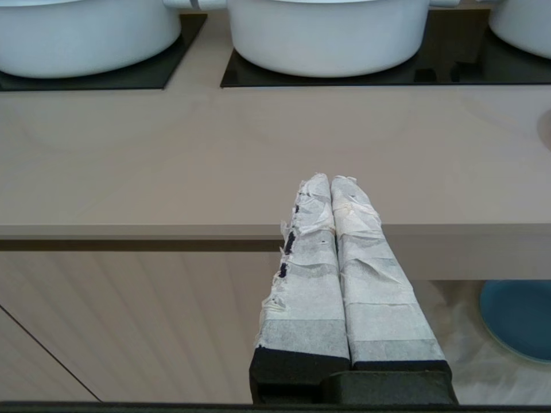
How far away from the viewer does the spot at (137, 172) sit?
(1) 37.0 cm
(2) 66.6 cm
(1)

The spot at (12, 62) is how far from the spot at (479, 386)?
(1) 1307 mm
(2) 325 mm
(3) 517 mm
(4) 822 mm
(4)

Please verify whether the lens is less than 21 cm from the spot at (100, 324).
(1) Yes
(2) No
(2)

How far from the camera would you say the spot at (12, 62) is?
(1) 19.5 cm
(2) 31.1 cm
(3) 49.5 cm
(3)

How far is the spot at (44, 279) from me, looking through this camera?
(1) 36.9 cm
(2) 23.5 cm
(1)

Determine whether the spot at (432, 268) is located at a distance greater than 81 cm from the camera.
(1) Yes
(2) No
(2)

